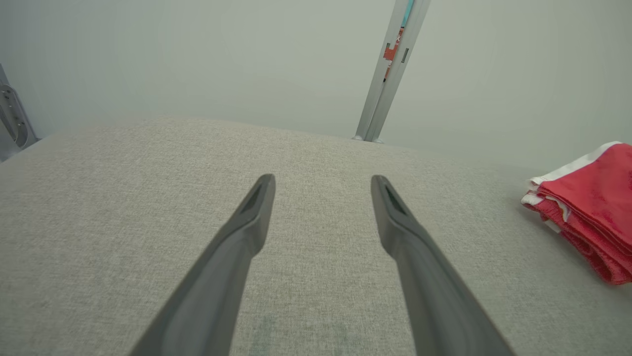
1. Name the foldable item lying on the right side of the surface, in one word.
cloth
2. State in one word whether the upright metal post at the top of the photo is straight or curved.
straight
3. Which would the camera see as farther away: the spot at (446, 192) or the spot at (124, 341)?
The spot at (446, 192)
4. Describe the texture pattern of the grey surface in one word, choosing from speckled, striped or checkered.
speckled
5. Depth estimate for the metal post located at (394, 70), please.
Roughly 63.9 cm
